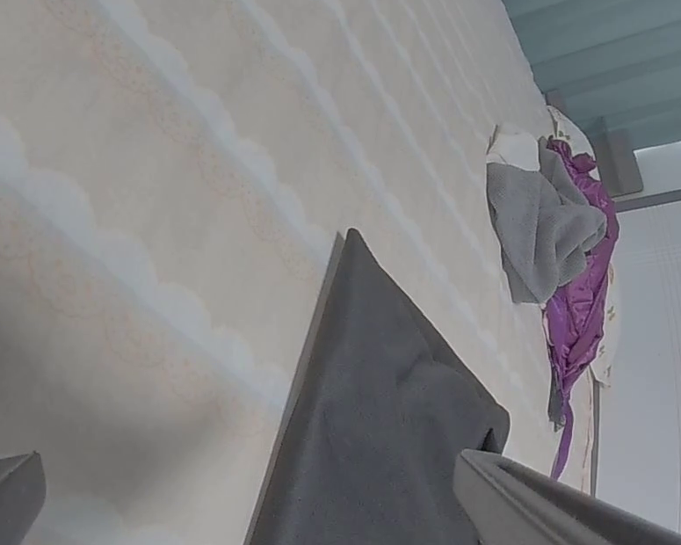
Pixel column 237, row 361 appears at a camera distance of 7 inches.
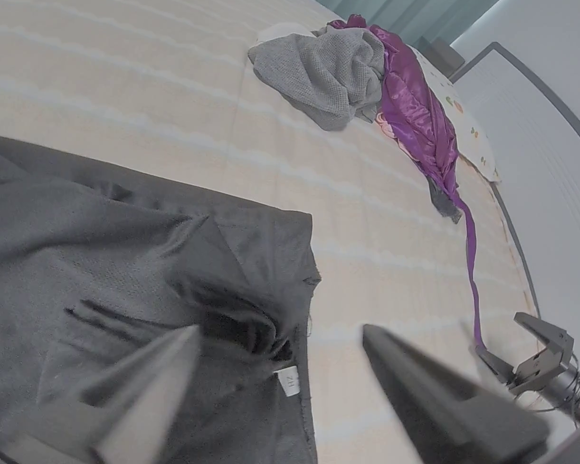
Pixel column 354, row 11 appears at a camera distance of 41 inches.
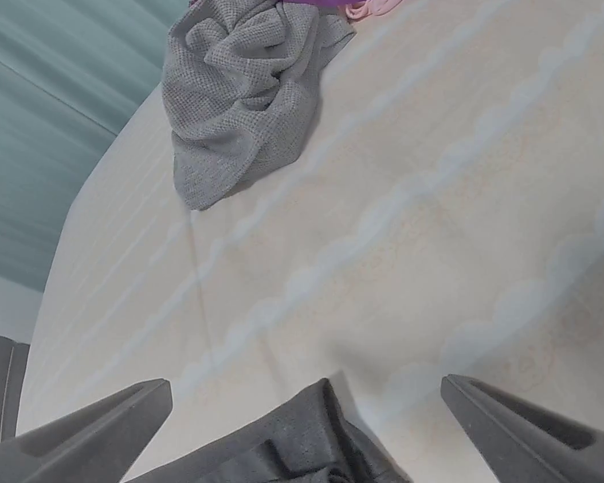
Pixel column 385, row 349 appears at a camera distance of 5 inches.
